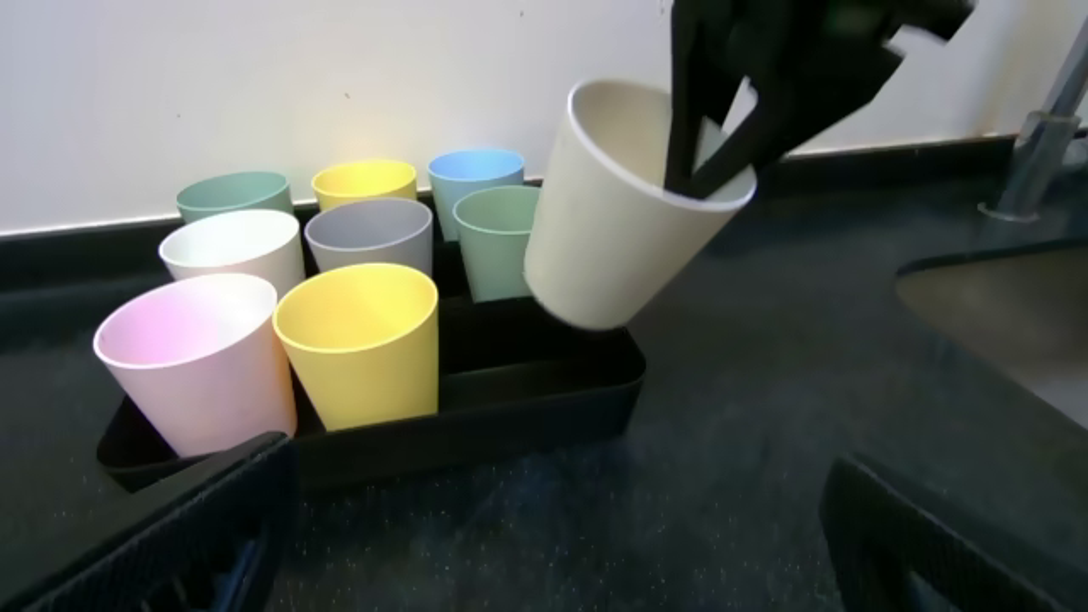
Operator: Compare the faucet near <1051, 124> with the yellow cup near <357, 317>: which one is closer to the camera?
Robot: Pretty sure it's the yellow cup.
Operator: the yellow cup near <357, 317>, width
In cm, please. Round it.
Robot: It's about 6 centimeters across.
